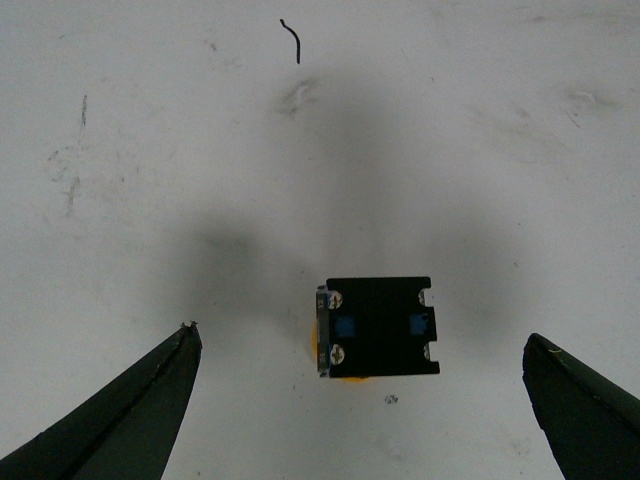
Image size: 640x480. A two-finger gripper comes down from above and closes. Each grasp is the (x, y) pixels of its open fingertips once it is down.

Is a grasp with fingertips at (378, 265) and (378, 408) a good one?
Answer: Yes

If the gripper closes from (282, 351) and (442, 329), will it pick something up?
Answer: Yes

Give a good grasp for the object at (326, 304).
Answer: [[360, 266], [367, 408]]

